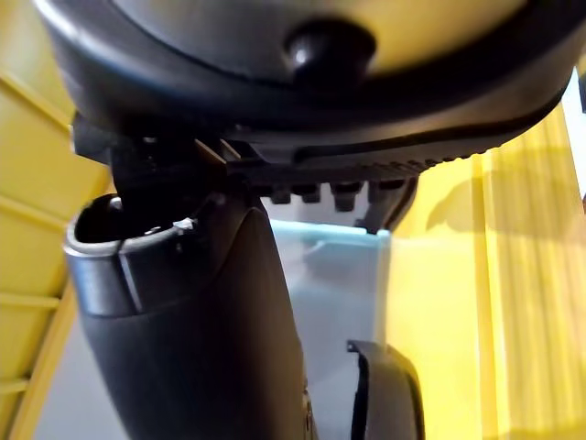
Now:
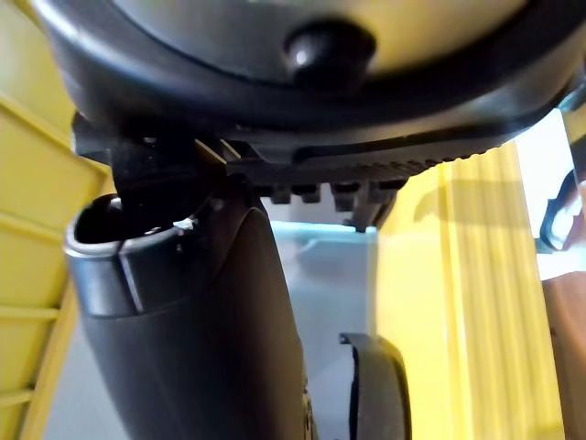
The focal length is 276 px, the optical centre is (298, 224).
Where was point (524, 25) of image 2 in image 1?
on the gripper
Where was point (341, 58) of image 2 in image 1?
on the gripper
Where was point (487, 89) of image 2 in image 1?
on the gripper
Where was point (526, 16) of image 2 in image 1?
on the gripper
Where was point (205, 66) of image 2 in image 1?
on the gripper
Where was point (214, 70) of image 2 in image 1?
on the gripper
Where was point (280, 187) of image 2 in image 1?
on the gripper
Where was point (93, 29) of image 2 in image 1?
on the gripper
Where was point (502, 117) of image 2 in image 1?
on the gripper
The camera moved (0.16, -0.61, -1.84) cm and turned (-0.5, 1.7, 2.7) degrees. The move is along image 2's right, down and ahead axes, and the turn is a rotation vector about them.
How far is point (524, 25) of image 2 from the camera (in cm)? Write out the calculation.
Same point in image 1: it moves with the camera, so can't triangulate
Depth ≈ 5.0 cm
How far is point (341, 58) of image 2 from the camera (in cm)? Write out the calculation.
Same point in image 1: it moves with the camera, so can't triangulate
Depth ≈ 4.9 cm
